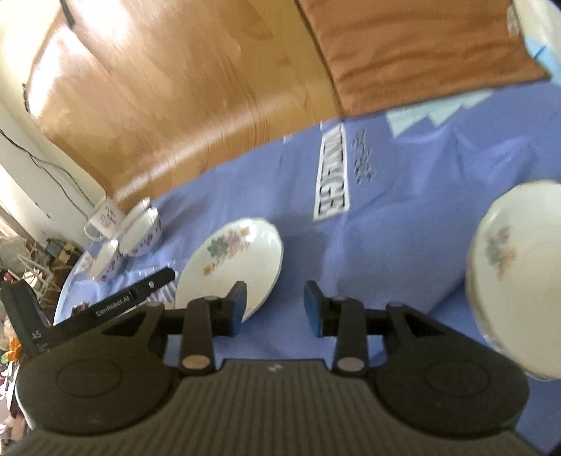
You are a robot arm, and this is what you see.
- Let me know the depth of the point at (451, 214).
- Close to 14.9 centimeters.
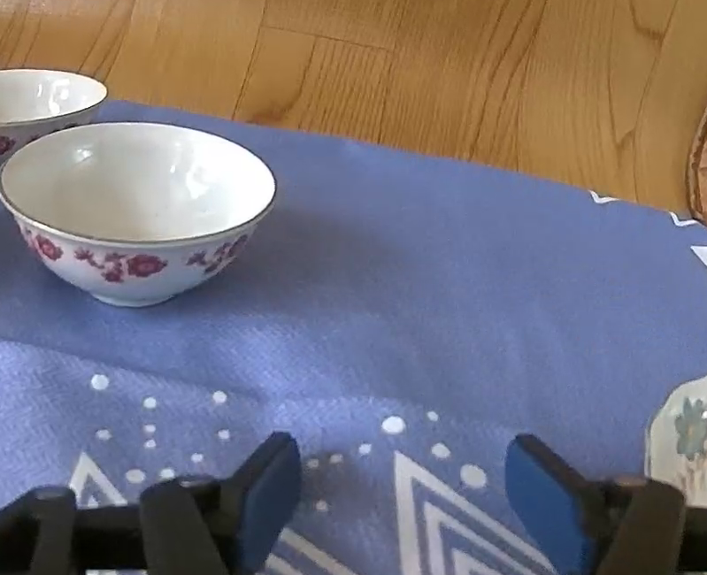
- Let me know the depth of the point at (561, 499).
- Close to 10.4 centimeters.
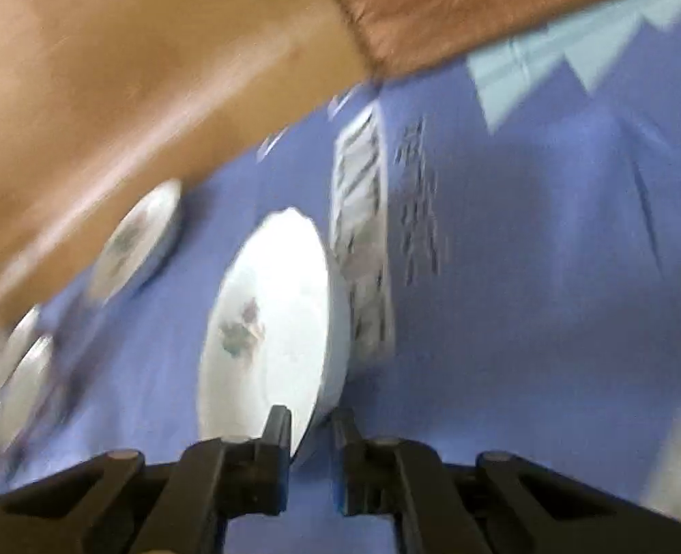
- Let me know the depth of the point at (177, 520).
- Close to 6.3 centimeters.
